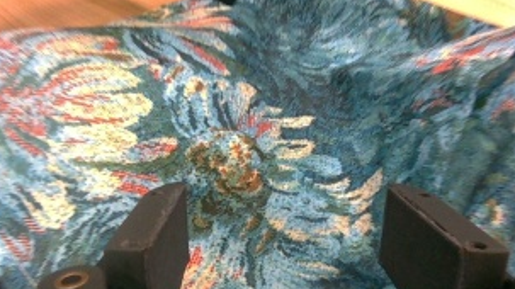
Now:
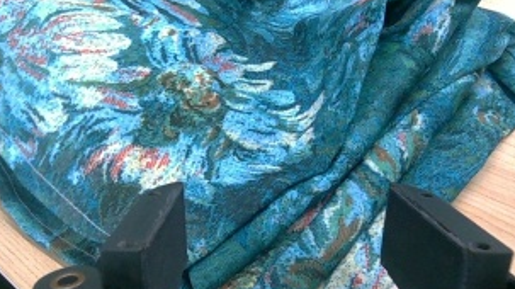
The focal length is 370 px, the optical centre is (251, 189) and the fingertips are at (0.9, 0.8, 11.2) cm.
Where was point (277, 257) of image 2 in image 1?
out of view
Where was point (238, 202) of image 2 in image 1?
out of view
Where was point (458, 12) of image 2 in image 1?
out of view
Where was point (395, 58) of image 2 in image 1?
[471, 138]
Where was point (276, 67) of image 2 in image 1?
[315, 124]
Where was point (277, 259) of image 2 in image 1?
out of view
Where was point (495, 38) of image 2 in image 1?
out of view
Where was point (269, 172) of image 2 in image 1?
[326, 278]
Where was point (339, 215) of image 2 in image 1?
out of view
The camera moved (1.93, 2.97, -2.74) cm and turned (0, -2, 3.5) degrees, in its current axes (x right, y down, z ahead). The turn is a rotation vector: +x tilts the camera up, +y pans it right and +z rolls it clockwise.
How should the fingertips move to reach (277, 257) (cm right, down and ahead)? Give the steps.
Match in image 1: out of view, so can't triangulate
Depth by eye ~ 11.3 cm
Right of the camera = (x - centre x) * depth / focal length = (277 - 251) * 11.3 / 370 = 0.8 cm
Down from the camera = (y - centre y) * depth / focal length = (257 - 189) * 11.3 / 370 = 2.1 cm
From the fingertips = (right, down, depth) - fingertips = (0.8, 2.1, 11.3) - (0.9, 0.8, 11.2) = (-0.1, 1.3, 0.1) cm
Between the fingers? maybe
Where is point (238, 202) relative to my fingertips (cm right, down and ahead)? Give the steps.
Match in image 1: out of view, so can't triangulate
Depth by eye ~ 12.5 cm
Right of the camera = (x - centre x) * depth / focal length = (238 - 251) * 12.5 / 370 = -0.4 cm
Down from the camera = (y - centre y) * depth / focal length = (202 - 189) * 12.5 / 370 = 0.4 cm
From the fingertips = (right, down, depth) - fingertips = (-0.4, 0.4, 12.5) - (0.9, 0.8, 11.2) = (-1.3, -0.4, 1.3) cm
Between the fingers? maybe
